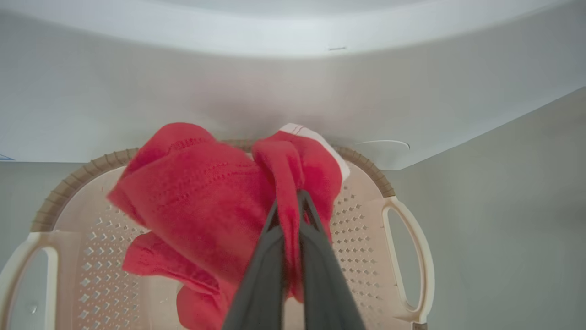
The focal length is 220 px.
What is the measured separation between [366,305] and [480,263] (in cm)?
39.2

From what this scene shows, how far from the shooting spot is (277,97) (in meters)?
0.176

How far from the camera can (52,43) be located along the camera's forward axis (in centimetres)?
11.6

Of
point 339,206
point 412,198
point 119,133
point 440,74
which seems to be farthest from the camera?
point 412,198

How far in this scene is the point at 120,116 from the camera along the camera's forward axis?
7.41 inches

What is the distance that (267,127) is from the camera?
21.9cm

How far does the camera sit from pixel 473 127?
24.4 cm

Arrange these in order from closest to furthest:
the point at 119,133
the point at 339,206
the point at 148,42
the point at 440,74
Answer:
the point at 148,42 → the point at 440,74 → the point at 119,133 → the point at 339,206

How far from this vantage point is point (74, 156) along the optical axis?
0.868 feet

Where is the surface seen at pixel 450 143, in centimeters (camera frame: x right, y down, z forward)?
(20.7, -4.7, 28.6)

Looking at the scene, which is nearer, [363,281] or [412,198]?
[363,281]

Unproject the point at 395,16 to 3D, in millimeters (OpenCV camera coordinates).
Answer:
(62, -97, 128)

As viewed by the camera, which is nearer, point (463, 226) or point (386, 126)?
point (386, 126)

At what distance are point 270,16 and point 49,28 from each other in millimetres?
118

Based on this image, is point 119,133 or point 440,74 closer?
point 440,74

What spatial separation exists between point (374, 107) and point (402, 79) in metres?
0.036

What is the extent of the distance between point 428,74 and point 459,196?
445mm

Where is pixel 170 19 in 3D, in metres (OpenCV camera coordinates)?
(-0.069, -0.091, 0.123)

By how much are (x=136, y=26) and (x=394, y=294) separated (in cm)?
28.3

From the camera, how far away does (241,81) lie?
156mm

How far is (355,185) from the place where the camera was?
9.48 inches

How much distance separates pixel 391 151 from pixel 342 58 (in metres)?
0.196

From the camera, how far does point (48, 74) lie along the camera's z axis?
0.449 feet
